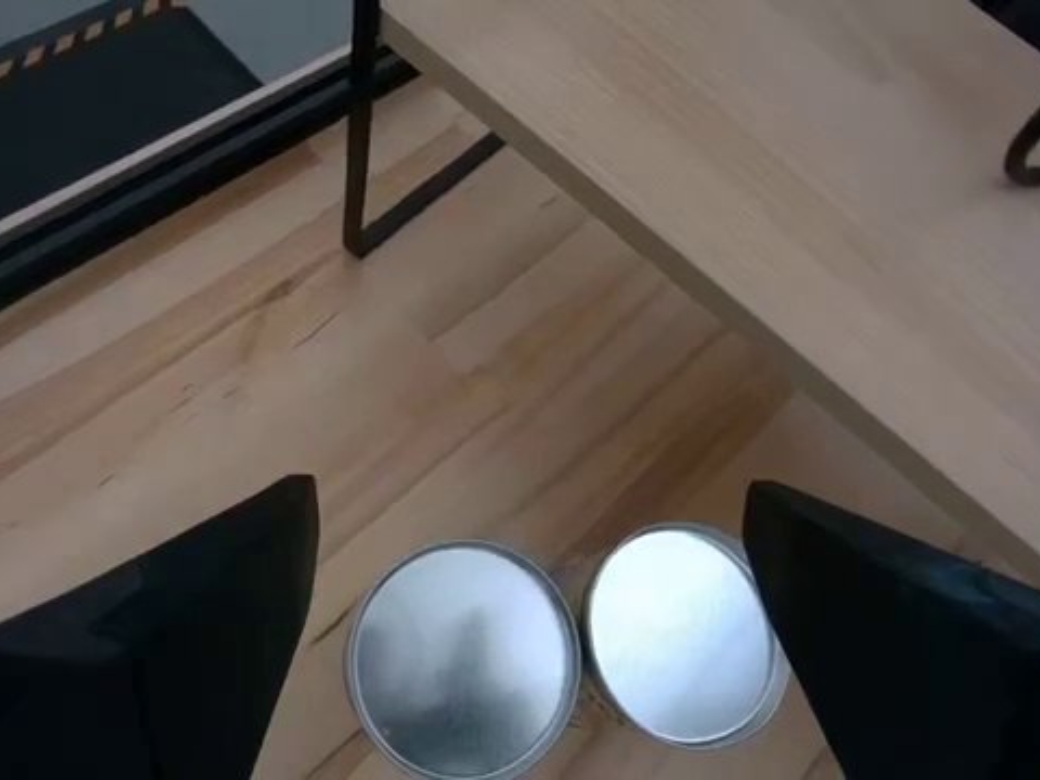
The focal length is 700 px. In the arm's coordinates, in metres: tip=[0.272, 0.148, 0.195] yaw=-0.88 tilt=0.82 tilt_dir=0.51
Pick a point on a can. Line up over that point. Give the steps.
Can: at (462, 657)
Going straight down, the gripper lands at: (448, 623)
Error right in the picture ≈ 0.004 m
Error up in the picture ≈ -0.009 m
Picture right, in the arm's axes = (cos(yaw), sin(yaw)) = (cos(-0.88), sin(-0.88)) = (0.637, -0.771)
Picture up, in the arm's axes = (-sin(yaw), cos(yaw)) = (0.771, 0.637)
Move = error right × picture right + error up × picture up = 0.004 × (0.637, -0.771) + (-0.009) × (0.771, 0.637) = (-0.004, -0.009) m
New position = tip + move = (0.272, 0.148) + (-0.004, -0.009) = (0.268, 0.139) m
Distance to move = √((-0.004)² + (-0.009)²) = 0.010 m
Lined up to begin with (within 0.02 m)? 0.010 < 0.02, so yes
